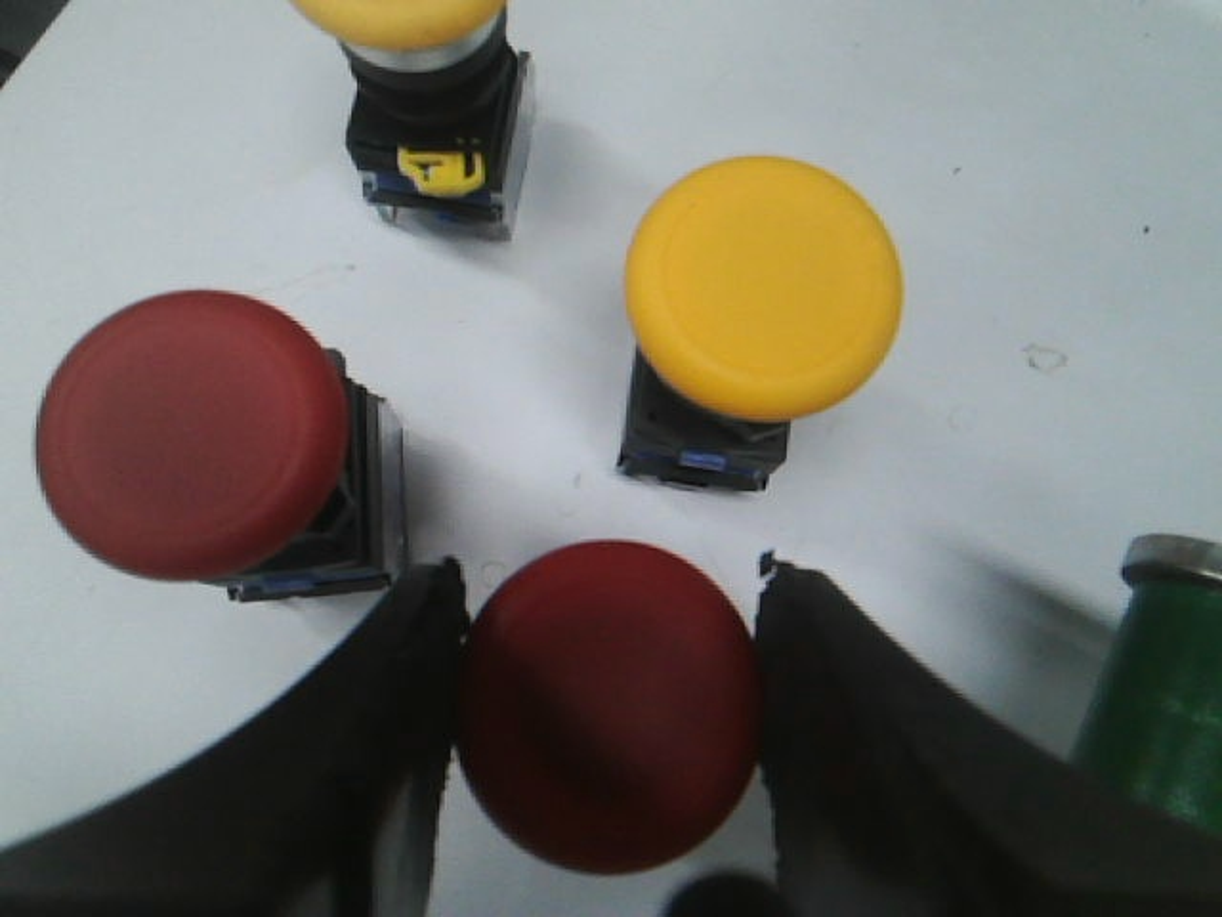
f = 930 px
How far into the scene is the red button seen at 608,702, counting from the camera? Roughly 11.2 cm.
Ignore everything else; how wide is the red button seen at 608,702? It's about 3.7 cm across.
